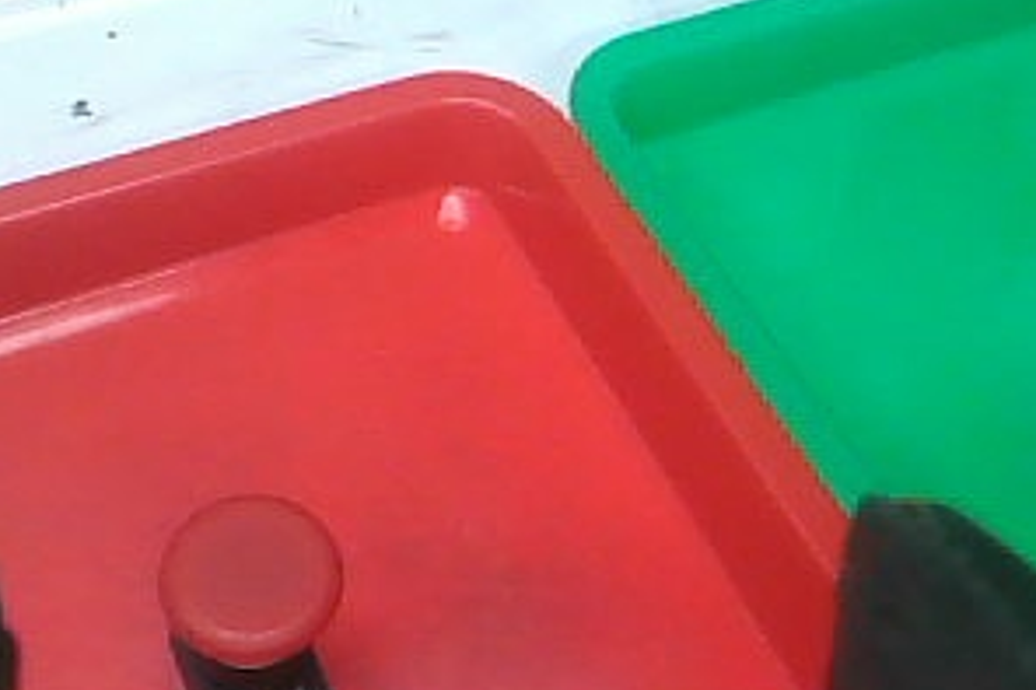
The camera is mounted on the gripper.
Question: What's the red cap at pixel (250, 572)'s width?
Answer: Approximately 3.7 cm

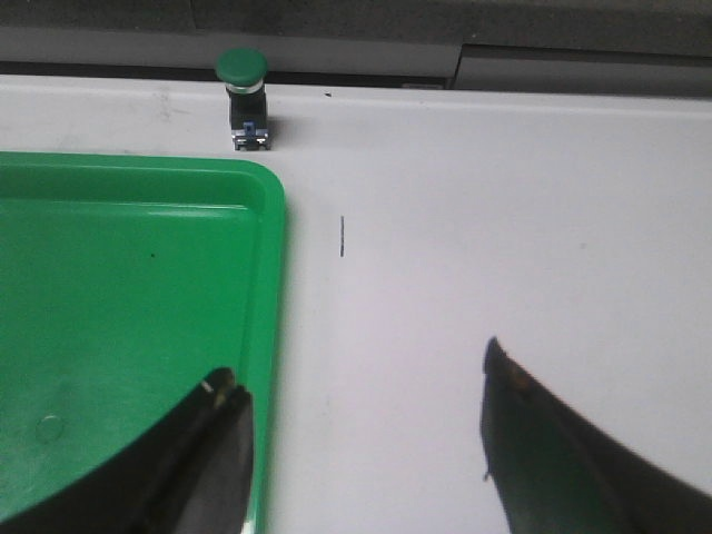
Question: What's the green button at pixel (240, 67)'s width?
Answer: Approximately 3.7 cm

